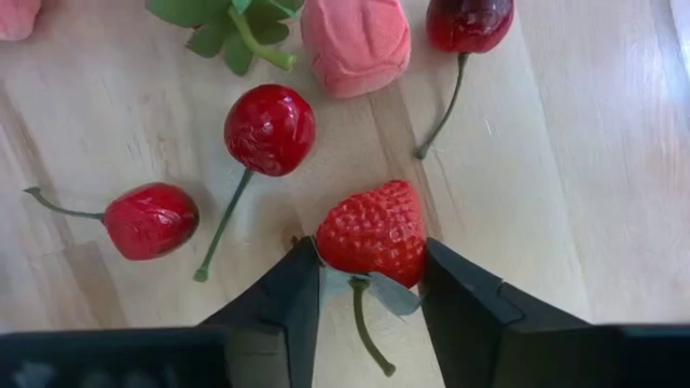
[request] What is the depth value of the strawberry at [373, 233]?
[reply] 3.6 in.
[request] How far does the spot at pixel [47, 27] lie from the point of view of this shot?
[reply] 4.3 in.
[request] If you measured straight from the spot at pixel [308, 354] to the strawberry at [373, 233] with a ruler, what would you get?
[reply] 1.3 in.
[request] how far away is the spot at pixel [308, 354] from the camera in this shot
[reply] 3.2 in.
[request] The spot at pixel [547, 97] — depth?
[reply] 4.7 in.
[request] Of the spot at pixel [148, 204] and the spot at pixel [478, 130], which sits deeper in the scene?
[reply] The spot at pixel [478, 130].
